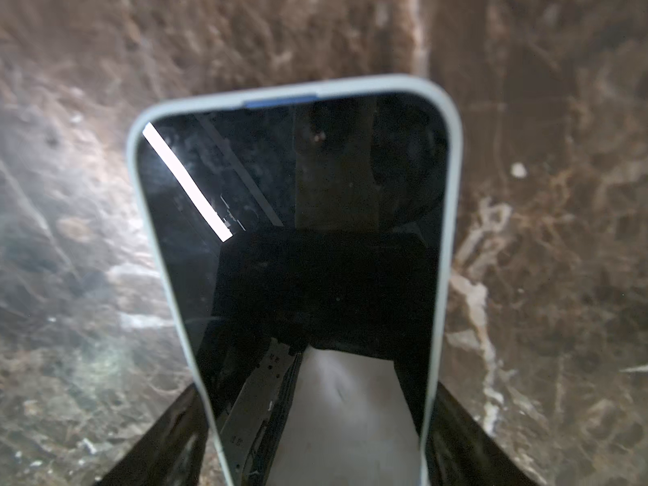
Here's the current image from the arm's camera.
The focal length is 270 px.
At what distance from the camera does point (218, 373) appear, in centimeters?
8.7 centimeters

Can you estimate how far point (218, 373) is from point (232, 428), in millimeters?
21 millimeters

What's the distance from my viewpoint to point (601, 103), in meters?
0.073 meters

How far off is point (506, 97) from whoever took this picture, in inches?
2.8 inches

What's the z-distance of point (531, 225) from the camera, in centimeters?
8.4 centimeters

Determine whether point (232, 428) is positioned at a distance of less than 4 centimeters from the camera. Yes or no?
no

